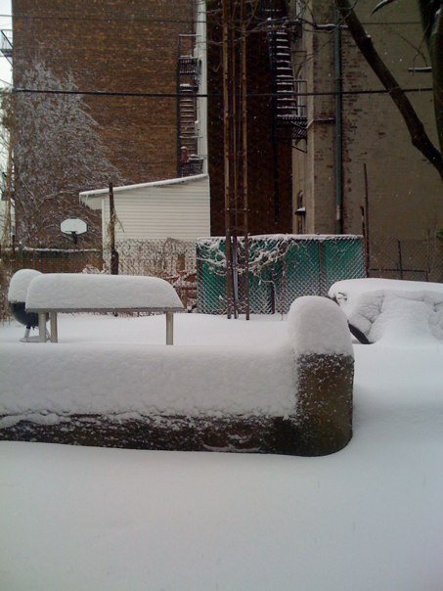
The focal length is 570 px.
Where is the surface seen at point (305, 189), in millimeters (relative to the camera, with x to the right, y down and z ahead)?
(2509, -3165, 17000)

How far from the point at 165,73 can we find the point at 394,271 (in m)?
16.5

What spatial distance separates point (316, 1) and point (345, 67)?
1842 millimetres

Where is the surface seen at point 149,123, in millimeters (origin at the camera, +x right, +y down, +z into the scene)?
(-3369, -7990, 26531)

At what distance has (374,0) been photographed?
1534 centimetres

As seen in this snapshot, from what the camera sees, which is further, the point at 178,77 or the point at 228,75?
the point at 178,77

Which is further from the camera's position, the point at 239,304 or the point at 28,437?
the point at 239,304

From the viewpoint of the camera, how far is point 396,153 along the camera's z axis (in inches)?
615

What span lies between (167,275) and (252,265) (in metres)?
2.74

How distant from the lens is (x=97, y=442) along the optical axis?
3.33 meters

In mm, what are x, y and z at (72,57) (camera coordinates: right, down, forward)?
(-6941, -11119, 26609)

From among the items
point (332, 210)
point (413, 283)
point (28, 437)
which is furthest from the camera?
point (332, 210)

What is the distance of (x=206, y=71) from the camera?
64.7ft

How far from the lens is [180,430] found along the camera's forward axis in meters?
3.27

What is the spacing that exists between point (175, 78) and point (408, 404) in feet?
83.6

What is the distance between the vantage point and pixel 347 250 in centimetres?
1223

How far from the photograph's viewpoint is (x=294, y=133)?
1761 centimetres

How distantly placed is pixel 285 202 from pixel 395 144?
6.30m

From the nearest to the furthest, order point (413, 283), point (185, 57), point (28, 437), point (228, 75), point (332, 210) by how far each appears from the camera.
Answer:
1. point (28, 437)
2. point (413, 283)
3. point (228, 75)
4. point (332, 210)
5. point (185, 57)

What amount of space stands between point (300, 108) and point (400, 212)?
15.9ft

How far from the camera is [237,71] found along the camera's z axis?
20.1 m

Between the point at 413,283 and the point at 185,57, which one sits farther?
the point at 185,57

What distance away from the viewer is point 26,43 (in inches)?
1052
